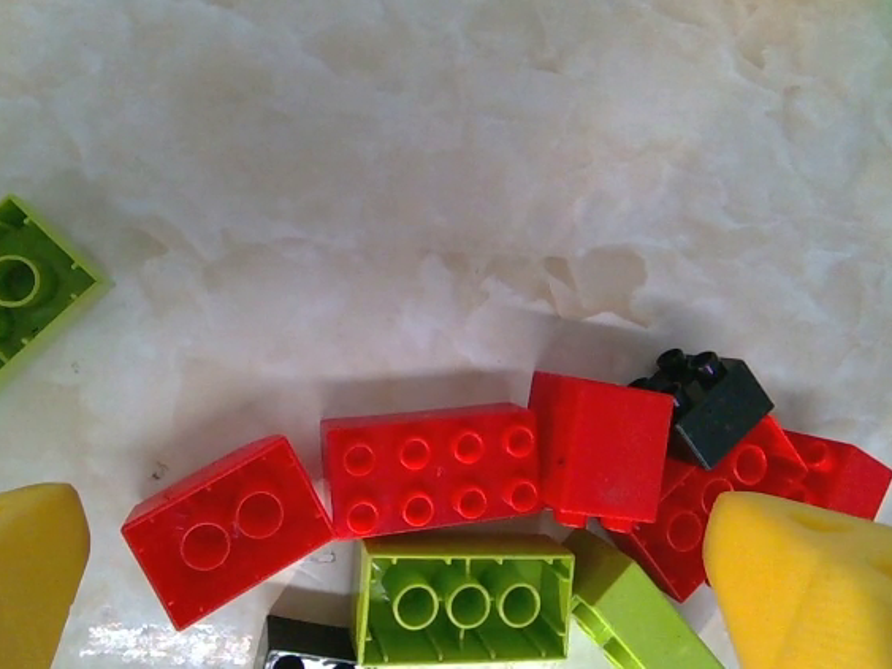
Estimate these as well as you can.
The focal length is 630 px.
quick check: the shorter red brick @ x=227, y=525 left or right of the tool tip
left

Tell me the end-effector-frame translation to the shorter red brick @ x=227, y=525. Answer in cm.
left 4.5 centimetres, then down 5.7 centimetres, then forward 5.3 centimetres

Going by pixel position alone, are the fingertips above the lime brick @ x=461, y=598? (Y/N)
Y

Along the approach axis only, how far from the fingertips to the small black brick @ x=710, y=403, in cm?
approx. 8.7 centimetres

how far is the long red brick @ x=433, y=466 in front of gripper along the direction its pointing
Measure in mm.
approx. 70 millimetres

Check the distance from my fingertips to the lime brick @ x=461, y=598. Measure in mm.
approx. 108 millimetres

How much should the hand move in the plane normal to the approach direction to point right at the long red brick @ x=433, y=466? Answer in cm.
right 1.1 centimetres, then down 5.1 centimetres

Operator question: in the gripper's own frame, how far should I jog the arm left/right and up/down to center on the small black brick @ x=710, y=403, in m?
right 0.096 metres, then down 0.041 metres

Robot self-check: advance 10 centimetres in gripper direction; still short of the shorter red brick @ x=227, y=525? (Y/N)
N

